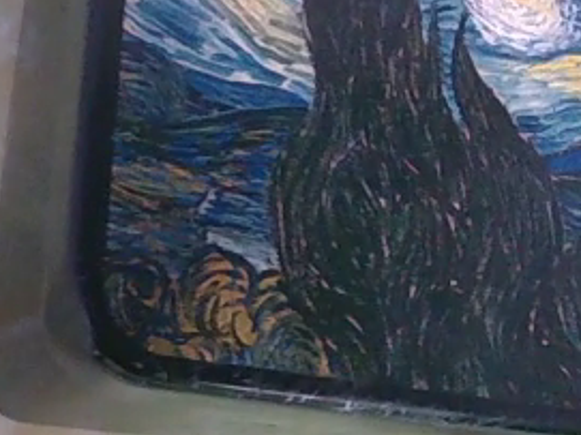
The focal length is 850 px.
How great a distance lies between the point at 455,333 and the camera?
14.8 centimetres

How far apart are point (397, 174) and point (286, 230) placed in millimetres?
26

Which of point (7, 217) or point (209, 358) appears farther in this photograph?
point (7, 217)

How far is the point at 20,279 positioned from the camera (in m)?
0.195

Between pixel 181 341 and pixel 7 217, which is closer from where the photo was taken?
pixel 181 341

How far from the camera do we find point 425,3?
0.553 feet

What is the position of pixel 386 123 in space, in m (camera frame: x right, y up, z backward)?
(0.017, 0.017, -0.154)

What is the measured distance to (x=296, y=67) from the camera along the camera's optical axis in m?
0.148

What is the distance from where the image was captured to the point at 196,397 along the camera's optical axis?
126mm

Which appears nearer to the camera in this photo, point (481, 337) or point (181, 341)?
point (181, 341)

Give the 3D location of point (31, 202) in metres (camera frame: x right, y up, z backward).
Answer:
(-0.064, 0.004, -0.202)

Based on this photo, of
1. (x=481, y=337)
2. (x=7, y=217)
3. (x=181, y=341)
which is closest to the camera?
(x=181, y=341)

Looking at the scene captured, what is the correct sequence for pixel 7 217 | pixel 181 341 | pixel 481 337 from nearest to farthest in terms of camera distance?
pixel 181 341 < pixel 481 337 < pixel 7 217

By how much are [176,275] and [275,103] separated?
0.120ft

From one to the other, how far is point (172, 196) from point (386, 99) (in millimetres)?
48

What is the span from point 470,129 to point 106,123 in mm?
72

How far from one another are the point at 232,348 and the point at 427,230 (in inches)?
1.75

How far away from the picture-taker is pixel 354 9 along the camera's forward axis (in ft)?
0.521

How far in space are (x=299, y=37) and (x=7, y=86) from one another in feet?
0.312

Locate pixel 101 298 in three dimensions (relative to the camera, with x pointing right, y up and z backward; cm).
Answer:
(-2.7, -1.2, -11.7)

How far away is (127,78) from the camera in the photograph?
0.428 feet

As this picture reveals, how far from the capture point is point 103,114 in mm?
127

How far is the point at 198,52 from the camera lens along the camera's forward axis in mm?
139
